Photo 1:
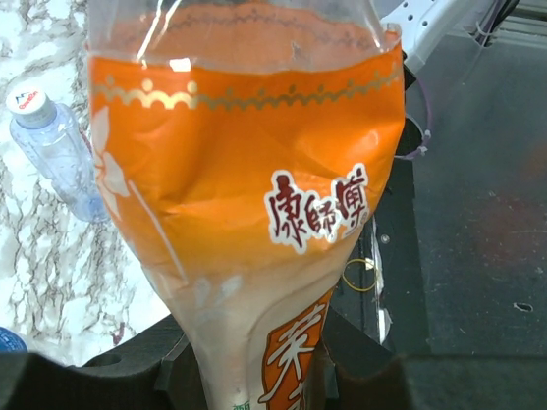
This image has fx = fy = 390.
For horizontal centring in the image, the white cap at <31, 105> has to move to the right.
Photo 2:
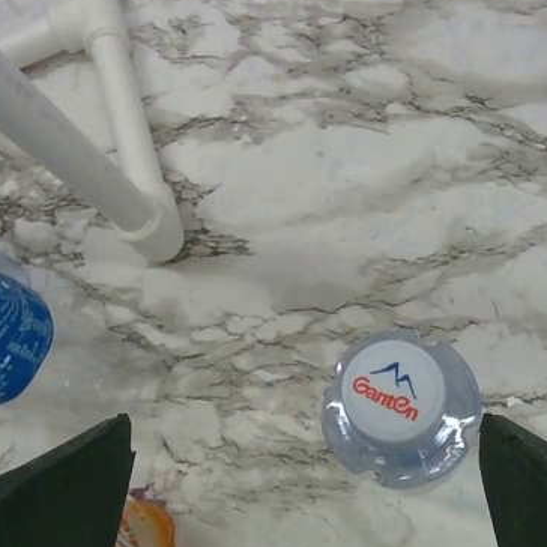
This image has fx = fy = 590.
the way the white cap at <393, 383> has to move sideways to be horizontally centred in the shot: left.
